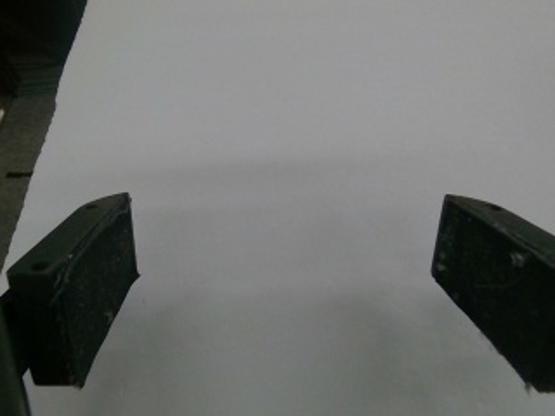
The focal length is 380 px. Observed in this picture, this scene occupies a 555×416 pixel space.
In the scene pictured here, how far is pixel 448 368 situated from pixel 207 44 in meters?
0.19

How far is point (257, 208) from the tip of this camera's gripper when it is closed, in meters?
0.04

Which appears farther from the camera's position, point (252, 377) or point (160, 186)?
point (160, 186)

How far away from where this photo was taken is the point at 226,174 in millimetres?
159

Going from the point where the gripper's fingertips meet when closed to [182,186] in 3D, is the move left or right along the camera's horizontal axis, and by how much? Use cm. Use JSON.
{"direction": "left", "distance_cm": 4.0}

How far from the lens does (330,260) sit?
0.14 m

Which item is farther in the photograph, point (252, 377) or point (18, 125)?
point (18, 125)

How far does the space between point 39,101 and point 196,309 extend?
148.8cm

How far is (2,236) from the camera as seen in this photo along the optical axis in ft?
3.25

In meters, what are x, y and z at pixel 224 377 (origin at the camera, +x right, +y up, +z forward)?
(-0.017, -0.053, 0.117)

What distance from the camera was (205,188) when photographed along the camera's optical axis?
15.5cm

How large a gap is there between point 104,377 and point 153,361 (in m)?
0.02

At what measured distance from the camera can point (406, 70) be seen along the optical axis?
19.7 cm

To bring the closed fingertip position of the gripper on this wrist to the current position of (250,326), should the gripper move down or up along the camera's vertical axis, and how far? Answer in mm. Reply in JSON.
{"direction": "down", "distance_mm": 38}

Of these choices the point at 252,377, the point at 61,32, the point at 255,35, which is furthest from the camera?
the point at 61,32

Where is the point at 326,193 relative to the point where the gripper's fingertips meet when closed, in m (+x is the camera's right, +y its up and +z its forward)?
(0.019, 0.008, 0.043)

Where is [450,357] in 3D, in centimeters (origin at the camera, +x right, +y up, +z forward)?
(5.4, -4.7, 12.2)

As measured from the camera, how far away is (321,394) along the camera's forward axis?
0.12m

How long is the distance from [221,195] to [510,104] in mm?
142

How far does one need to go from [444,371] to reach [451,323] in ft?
0.05

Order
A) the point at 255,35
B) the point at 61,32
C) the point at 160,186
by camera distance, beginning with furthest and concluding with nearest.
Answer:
the point at 61,32, the point at 255,35, the point at 160,186

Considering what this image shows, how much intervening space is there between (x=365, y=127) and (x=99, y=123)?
125 mm

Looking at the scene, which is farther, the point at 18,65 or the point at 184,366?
the point at 18,65

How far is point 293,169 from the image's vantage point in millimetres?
161

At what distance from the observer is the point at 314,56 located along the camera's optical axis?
202mm

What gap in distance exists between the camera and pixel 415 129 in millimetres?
175

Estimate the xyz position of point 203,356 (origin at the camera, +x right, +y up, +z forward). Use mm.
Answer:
(-24, -48, 120)
